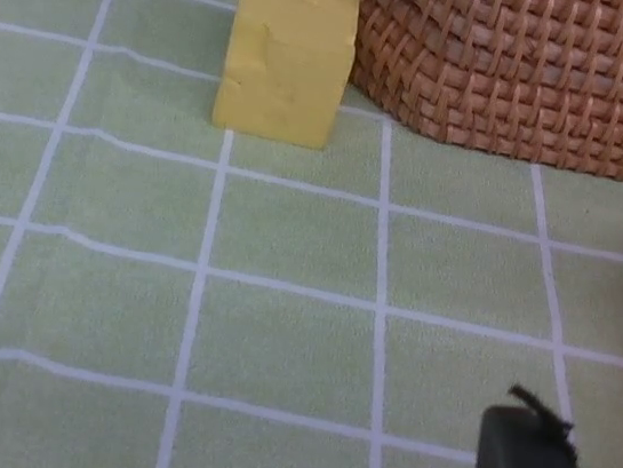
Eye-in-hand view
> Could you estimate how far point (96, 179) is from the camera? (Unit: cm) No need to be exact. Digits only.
28
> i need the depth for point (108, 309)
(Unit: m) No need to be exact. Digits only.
0.25
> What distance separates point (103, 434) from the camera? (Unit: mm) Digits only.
230
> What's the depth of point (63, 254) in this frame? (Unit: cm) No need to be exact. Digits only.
26
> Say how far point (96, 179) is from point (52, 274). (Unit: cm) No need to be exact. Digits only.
4
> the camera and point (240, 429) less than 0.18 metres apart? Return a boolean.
false
